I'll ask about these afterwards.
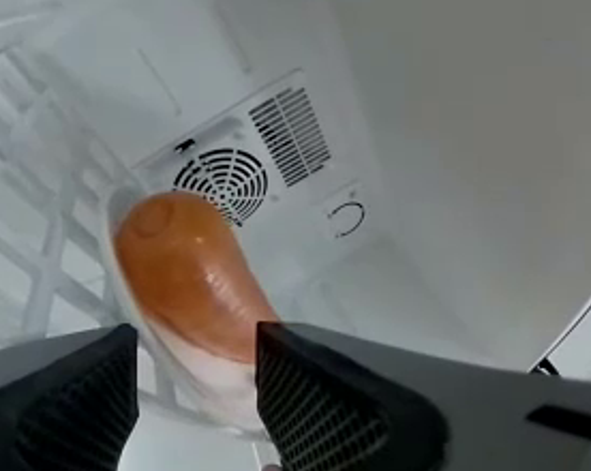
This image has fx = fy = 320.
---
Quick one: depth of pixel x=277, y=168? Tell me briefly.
It's roughly 0.274 m from the lens.
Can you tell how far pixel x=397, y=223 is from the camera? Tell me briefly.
I'd say 0.344 m.
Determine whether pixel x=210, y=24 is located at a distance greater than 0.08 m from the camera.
yes
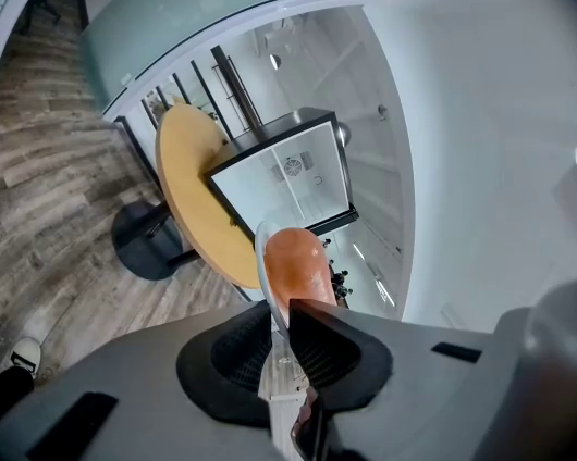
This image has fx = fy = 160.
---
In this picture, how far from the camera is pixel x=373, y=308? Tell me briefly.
It's about 5.070 m away.
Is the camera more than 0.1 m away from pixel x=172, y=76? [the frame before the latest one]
yes
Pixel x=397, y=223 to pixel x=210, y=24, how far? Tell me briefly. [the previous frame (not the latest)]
roughly 0.261 m
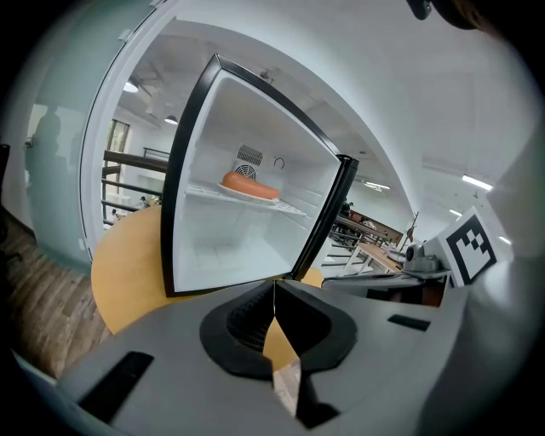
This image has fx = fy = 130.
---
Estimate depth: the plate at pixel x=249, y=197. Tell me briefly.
Somewhere near 0.291 m.
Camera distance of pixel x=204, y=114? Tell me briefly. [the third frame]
0.141 m from the camera.
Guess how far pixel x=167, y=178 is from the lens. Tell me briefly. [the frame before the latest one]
0.345 m from the camera.
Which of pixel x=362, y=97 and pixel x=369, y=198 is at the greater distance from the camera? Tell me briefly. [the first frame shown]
Pixel x=369, y=198 is farther.
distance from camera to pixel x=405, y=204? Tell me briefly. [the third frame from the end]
It's about 0.302 m away.
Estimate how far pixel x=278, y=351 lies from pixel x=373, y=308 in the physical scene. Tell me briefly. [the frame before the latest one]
approx 4.352 m
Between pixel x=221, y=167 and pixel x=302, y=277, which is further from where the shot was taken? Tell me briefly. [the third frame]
That's pixel x=302, y=277.
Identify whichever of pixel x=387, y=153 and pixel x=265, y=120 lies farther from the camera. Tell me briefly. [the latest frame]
I'd go with pixel x=387, y=153.
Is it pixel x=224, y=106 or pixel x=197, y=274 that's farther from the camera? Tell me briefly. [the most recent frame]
It would be pixel x=197, y=274.
